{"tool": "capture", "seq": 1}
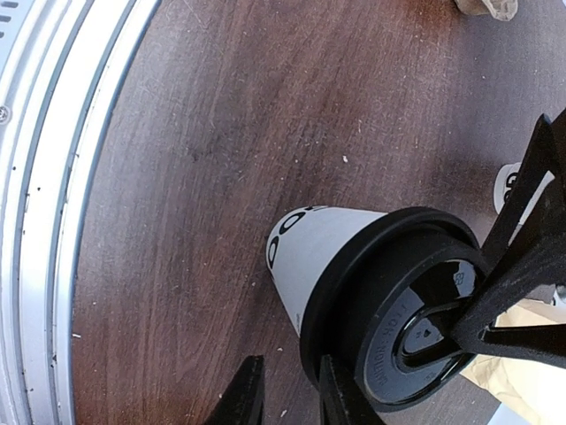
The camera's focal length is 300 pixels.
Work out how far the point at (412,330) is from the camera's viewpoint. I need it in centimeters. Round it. 9cm
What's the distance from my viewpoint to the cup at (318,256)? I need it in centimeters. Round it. 12cm
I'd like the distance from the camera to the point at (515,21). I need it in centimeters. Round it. 26cm
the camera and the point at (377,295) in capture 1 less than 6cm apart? no
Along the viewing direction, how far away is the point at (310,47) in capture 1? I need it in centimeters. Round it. 18cm
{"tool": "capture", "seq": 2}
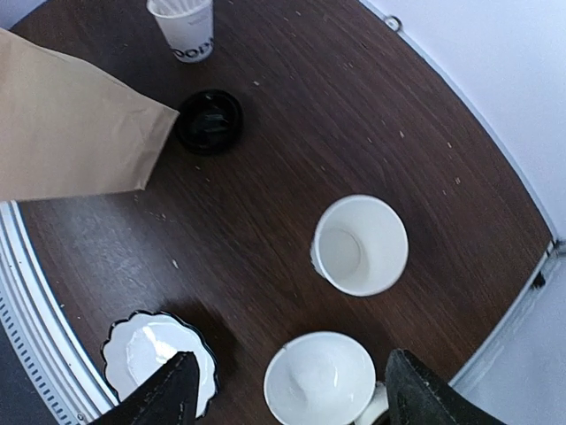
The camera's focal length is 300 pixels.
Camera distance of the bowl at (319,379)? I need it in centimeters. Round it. 31cm
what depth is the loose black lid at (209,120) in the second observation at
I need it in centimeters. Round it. 37cm
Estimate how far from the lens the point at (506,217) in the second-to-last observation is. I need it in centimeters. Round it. 12cm
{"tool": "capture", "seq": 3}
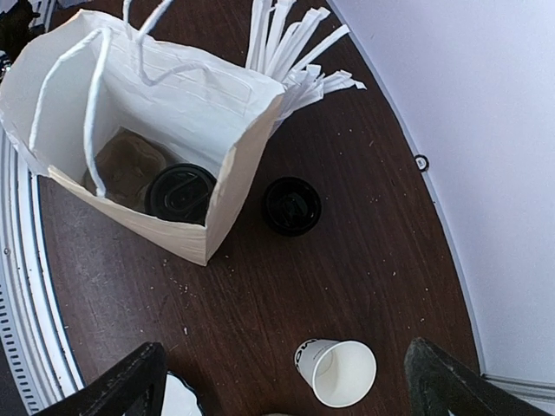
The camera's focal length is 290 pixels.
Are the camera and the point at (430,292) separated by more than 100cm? no
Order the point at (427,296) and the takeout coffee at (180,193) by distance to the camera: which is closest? the takeout coffee at (180,193)
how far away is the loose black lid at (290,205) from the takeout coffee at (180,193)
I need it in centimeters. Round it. 19cm
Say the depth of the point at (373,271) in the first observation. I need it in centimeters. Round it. 9cm
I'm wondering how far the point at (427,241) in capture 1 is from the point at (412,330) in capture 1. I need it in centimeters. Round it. 3cm
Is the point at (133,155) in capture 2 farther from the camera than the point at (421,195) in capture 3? no
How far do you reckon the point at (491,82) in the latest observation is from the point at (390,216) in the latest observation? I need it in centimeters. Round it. 31cm
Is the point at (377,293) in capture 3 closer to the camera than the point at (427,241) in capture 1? no
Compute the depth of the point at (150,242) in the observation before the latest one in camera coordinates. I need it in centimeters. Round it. 35cm
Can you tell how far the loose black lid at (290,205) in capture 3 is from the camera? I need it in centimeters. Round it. 45cm
